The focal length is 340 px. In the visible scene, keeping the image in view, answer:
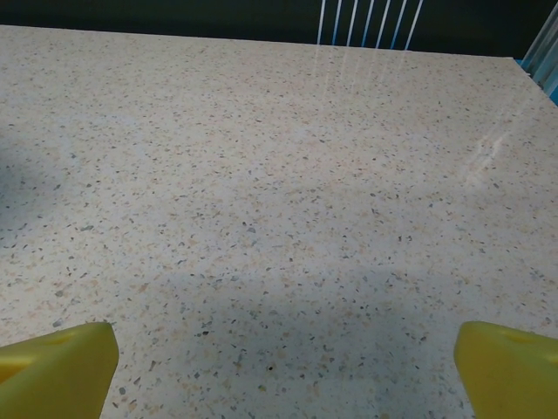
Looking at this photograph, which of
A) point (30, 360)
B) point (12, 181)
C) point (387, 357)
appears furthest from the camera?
point (12, 181)

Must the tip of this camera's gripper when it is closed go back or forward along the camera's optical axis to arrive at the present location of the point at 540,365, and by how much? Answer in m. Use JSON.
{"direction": "back", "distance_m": 0.026}

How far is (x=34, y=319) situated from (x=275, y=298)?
12.3 centimetres

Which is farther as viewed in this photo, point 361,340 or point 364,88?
point 364,88

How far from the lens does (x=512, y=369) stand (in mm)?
72

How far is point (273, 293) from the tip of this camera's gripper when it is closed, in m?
0.097

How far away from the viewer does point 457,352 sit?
95mm

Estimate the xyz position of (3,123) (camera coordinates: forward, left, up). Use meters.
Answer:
(0.272, 0.222, 0.072)

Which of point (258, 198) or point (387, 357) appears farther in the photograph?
point (258, 198)

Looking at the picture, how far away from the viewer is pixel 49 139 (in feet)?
0.861

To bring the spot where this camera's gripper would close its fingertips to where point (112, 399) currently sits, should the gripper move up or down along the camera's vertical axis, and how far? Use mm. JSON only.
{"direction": "down", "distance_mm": 47}

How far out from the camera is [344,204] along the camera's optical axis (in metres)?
0.237

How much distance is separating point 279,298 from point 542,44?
0.465 m

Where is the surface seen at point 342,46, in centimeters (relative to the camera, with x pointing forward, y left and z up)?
(40.5, -7.4, 19.8)

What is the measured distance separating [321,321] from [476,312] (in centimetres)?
8.8

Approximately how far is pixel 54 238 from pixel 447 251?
24.2cm

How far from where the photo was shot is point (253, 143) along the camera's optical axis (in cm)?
27.5

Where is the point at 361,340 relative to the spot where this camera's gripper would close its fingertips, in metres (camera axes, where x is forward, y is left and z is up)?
(0.082, -0.040, -0.031)

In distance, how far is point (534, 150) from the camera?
0.960 feet

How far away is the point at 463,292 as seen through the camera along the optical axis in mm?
196

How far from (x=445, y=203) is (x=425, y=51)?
0.928 ft

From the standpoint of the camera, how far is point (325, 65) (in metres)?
0.371

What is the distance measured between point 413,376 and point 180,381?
0.111 metres

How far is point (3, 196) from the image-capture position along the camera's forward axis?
22.2cm

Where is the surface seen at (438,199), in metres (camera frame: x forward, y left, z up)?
(0.246, -0.115, 0.010)

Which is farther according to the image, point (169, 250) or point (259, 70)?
point (259, 70)

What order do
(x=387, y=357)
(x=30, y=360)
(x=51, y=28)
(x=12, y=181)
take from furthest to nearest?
(x=51, y=28) > (x=12, y=181) > (x=387, y=357) > (x=30, y=360)
